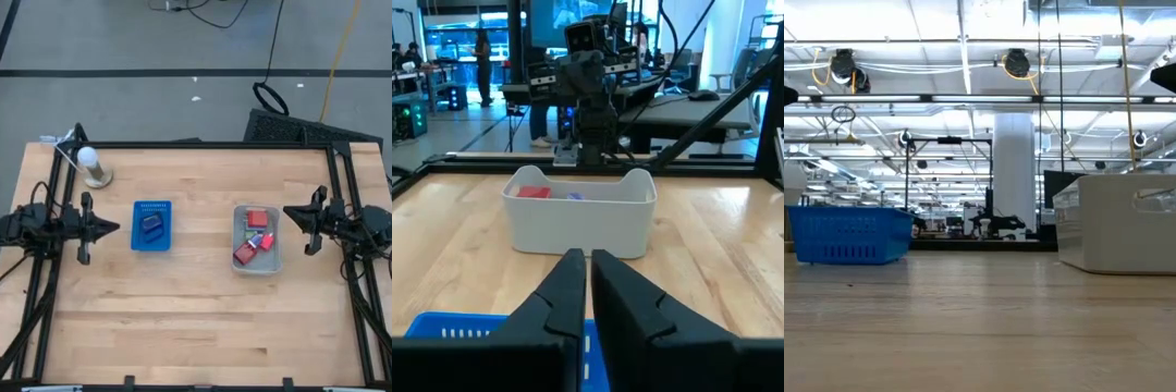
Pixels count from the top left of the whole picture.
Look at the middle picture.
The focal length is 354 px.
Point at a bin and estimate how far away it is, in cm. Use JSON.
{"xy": [580, 209], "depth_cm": 42.9}
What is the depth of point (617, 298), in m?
0.07
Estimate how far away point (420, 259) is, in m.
0.47
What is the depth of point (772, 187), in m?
0.70
